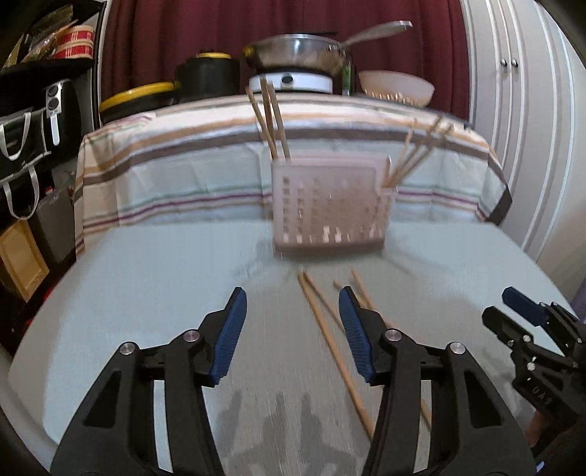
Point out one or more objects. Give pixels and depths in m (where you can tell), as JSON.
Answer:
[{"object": "dark red curtain", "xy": [219, 29]}, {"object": "cream bowl", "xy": [396, 87], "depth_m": 0.441}, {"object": "steel frying pan", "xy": [296, 49], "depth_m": 0.417}, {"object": "white portable burner", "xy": [290, 82], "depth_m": 0.465}]

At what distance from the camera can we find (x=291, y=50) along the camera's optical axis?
1.374 feet

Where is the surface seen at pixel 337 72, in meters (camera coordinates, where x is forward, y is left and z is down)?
(0.525, -0.131, -0.481)

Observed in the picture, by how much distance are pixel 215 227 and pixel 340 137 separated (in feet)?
1.012

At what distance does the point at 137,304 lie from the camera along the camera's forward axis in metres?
0.236

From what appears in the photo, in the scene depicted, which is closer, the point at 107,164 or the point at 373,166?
the point at 373,166

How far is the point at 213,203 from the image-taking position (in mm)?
508

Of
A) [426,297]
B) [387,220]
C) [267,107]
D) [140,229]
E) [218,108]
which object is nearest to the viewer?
[267,107]

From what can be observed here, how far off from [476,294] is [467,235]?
0.198 metres

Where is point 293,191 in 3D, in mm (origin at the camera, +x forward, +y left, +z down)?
(282, 0, -57)

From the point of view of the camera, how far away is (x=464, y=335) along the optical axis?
193 millimetres

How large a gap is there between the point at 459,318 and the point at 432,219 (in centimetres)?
38.0

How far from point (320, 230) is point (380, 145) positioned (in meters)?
0.273

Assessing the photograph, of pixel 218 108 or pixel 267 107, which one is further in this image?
pixel 218 108

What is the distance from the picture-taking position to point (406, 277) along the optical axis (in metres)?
0.290

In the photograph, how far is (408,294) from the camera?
0.858ft

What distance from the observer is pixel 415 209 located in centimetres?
51.2

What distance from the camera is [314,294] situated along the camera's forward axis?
0.884 ft
